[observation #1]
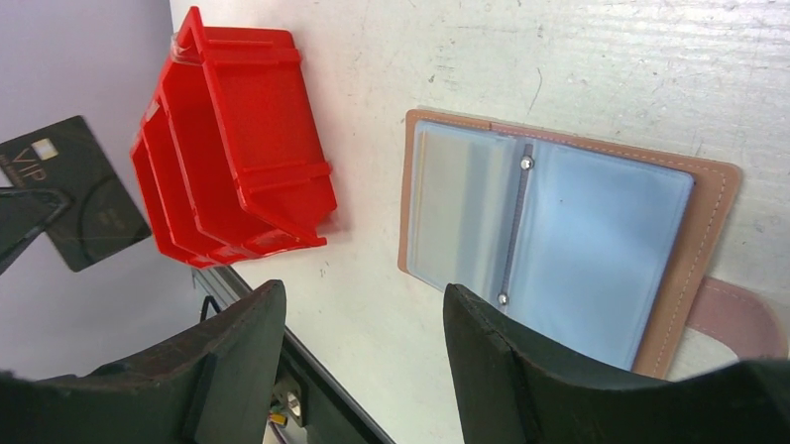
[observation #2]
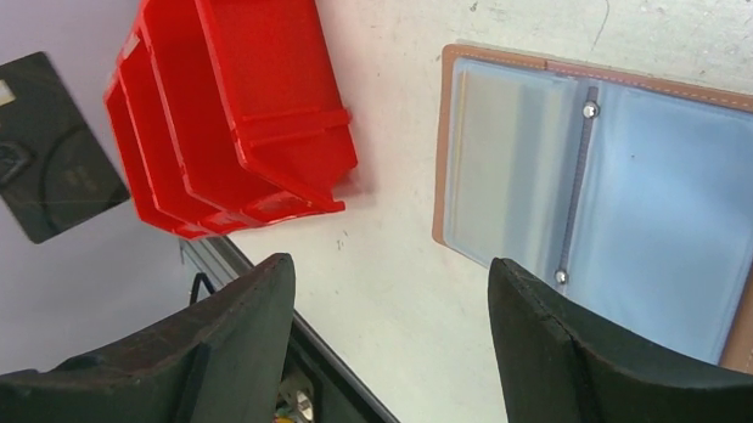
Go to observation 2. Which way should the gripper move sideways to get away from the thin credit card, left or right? right
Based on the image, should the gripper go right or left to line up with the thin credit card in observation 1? left
